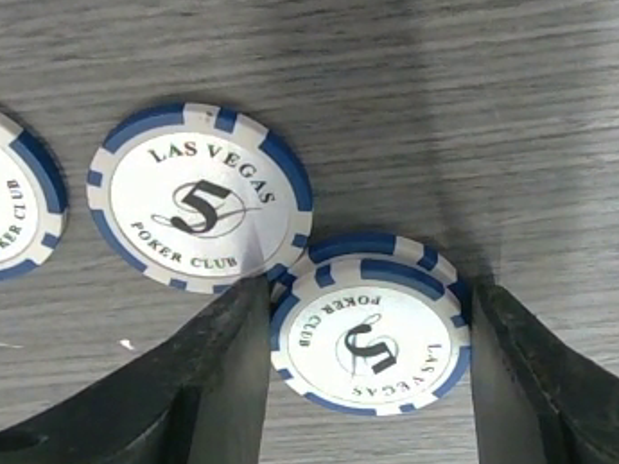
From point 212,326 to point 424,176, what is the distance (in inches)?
1.79

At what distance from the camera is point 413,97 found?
126 millimetres

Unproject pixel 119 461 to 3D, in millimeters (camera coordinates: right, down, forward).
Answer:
(-15, 18, 64)

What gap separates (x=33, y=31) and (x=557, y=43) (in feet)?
0.273

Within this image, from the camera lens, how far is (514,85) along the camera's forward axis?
4.82 inches

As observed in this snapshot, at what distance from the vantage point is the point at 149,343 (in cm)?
16.7

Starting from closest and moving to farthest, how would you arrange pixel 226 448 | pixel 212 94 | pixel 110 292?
pixel 226 448, pixel 212 94, pixel 110 292

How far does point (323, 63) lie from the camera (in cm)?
12.4

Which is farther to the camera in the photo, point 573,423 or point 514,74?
point 514,74

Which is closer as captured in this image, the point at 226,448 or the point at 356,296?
the point at 226,448

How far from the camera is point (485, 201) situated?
136 millimetres

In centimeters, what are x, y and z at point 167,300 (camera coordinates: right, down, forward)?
(-2.8, 1.3, 15.9)

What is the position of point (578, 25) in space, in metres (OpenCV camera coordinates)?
(0.042, -0.032, 0.115)

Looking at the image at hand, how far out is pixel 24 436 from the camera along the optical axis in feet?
0.255

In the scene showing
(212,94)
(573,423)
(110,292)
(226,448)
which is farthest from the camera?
(110,292)

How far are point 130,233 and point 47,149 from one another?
21 millimetres

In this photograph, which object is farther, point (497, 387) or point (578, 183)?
point (578, 183)

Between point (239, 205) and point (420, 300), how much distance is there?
37mm

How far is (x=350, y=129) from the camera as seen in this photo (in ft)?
0.429

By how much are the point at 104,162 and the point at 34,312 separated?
45mm

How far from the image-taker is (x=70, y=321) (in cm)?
16.5

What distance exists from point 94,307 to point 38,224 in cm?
2.3

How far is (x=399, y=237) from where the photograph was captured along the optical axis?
0.469ft
